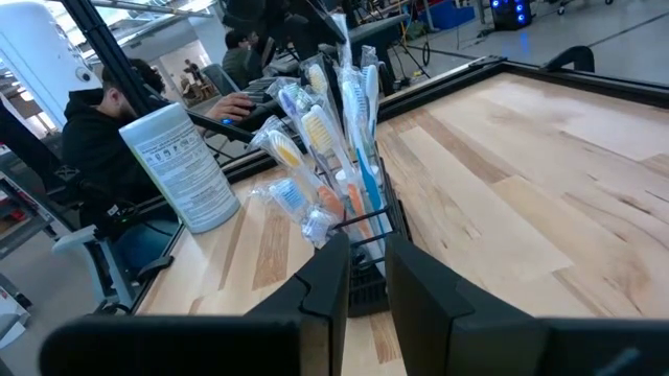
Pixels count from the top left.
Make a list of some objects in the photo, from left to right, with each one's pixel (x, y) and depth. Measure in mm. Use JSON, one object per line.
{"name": "white cylindrical canister", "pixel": [165, 141], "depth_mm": 537}
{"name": "wrapped toothbrush", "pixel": [270, 138], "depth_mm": 226}
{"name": "wrapped toothbrush", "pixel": [370, 85], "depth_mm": 309}

